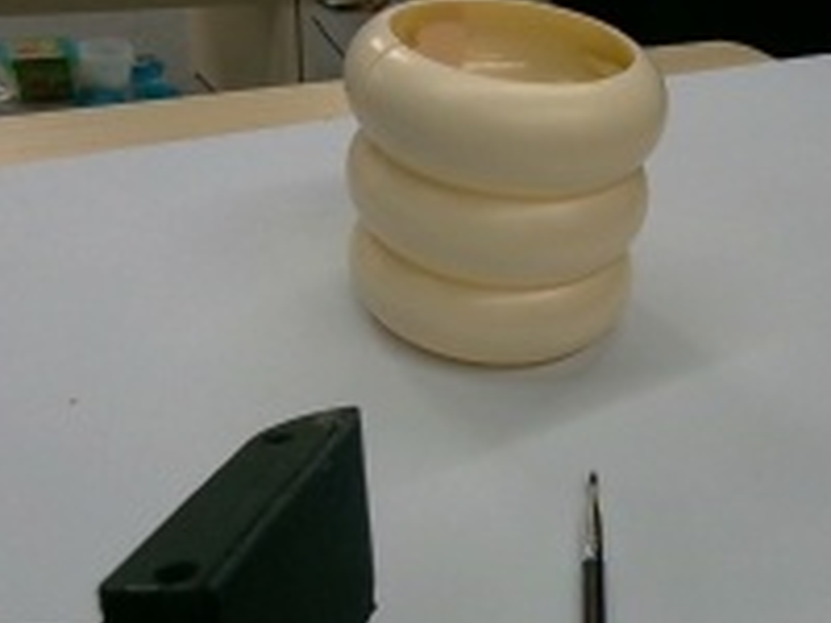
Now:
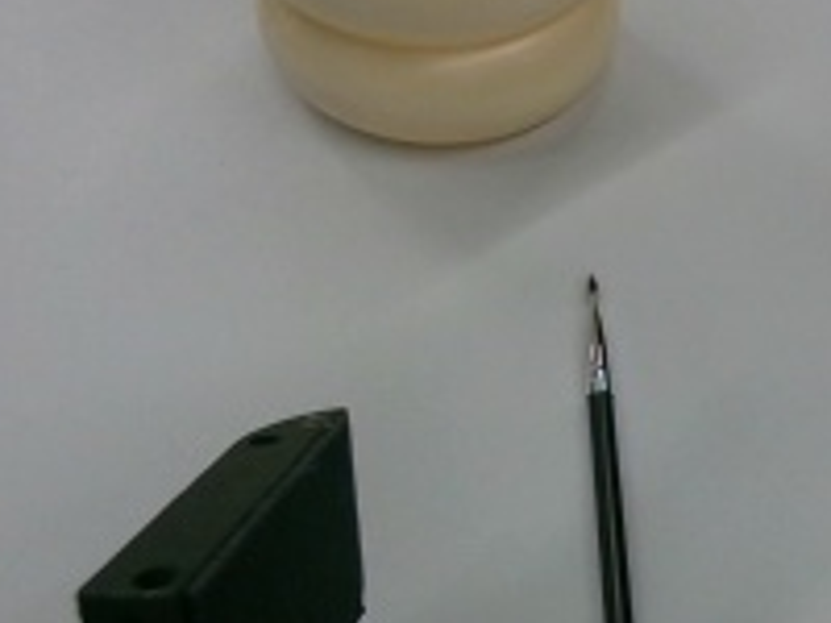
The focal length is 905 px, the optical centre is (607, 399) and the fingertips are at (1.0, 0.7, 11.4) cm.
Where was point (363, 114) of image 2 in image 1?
[421, 331]
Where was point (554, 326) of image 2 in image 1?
[559, 508]
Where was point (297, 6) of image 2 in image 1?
[381, 238]
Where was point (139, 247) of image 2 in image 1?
[217, 408]
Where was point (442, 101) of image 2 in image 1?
[486, 328]
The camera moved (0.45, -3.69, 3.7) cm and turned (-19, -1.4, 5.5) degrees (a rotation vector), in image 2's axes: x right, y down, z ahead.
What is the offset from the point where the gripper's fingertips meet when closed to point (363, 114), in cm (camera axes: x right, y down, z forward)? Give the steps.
In image 1: (421, 331)
Lens distortion: small
With the camera's turn undone = (421, 331) rotated by (19, 1.4, -5.5) degrees = (409, 30)
Parallax in y = 30 − 114 = -84 px
Pixels from centre = 30 − 399 = -369 px
Depth = (focal length × move down − pixels from centre × move ahead) ÷ parallax = (905 × (-3.69) − (-369) × 3.7) ÷ (-84) = (-3339.45 − (-1365.3)) ÷ (-84) = -1974.15 ÷ (-84) = 23.5 cm
Right of the camera = (x − centre x) × depth ÷ focal length = (363 − 607) × 23.5 ÷ 905 = -6.3 cm
Down from the camera = (y − centre y) × depth ÷ focal length = (114 − 399) × 23.5 ÷ 905 = -7.4 cm
Offset = (right, down, depth) − fingertips = (-6.3, -7.4, 23.5) − (1.0, 0.7, 11.4) = (-7.3, -8.1, 12.1) cm
Is that point where the fingertips would close? no
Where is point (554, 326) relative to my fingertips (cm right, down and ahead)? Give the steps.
In image 1: (559, 508)
Lens distortion: small
With the camera's turn undone = (559, 508) rotated by (19, 1.4, -5.5) degrees = (577, 208)
Parallax in y = 208 − 326 = -118 px
Pixels from centre = 208 − 399 = -191 px
Depth = (focal length × move down − pixels from centre × move ahead) ÷ parallax = (905 × (-3.69) − (-191) × 3.7) ÷ (-118) = (-3339.45 − (-706.7)) ÷ (-118) = -2632.75 ÷ (-118) = 22.3 cm
Right of the camera = (x − centre x) × depth ÷ focal length = (554 − 607) × 22.3 ÷ 905 = -1.3 cm
Down from the camera = (y − centre y) × depth ÷ focal length = (326 − 399) × 22.3 ÷ 905 = -1.8 cm
Offset = (right, down, depth) − fingertips = (-1.3, -1.8, 22.3) − (1.0, 0.7, 11.4) = (-2.3, -2.5, 10.9) cm
Is that point where the fingertips would close? no
